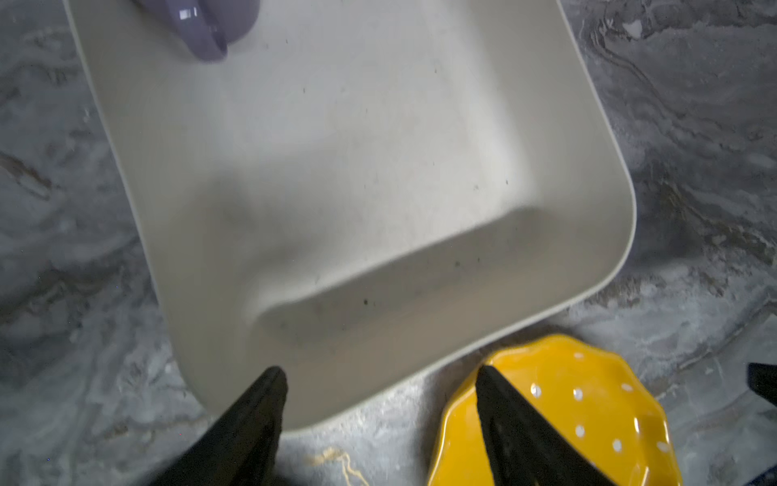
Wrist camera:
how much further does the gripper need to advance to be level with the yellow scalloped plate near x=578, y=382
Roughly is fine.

0.08 m

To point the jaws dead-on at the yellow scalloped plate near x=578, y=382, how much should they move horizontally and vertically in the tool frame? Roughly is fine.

0.15 m to the right; 0.11 m down

